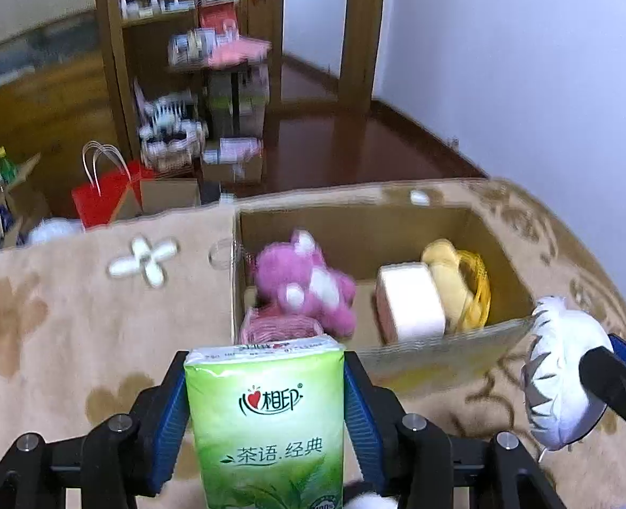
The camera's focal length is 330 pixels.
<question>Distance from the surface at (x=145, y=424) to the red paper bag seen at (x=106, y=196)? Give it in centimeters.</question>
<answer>The red paper bag seen at (x=106, y=196) and the surface at (x=145, y=424) sit about 82.7cm from each other.</answer>
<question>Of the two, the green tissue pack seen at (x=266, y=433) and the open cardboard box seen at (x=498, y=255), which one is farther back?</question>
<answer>Given the green tissue pack seen at (x=266, y=433) and the open cardboard box seen at (x=498, y=255), the farther one from the lens is the open cardboard box.</answer>
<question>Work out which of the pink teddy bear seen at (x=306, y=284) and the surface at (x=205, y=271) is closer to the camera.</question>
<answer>The pink teddy bear seen at (x=306, y=284) and the surface at (x=205, y=271) differ in depth, and the closer of them is the pink teddy bear seen at (x=306, y=284).</answer>
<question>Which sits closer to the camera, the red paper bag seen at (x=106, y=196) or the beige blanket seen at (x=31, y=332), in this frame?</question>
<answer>Of the beige blanket seen at (x=31, y=332) and the red paper bag seen at (x=106, y=196), the one nearer the lens is the beige blanket.</answer>
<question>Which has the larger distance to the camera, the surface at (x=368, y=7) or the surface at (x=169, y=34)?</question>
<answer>Comparing the surface at (x=169, y=34) and the surface at (x=368, y=7), the more distant object is the surface at (x=368, y=7).</answer>
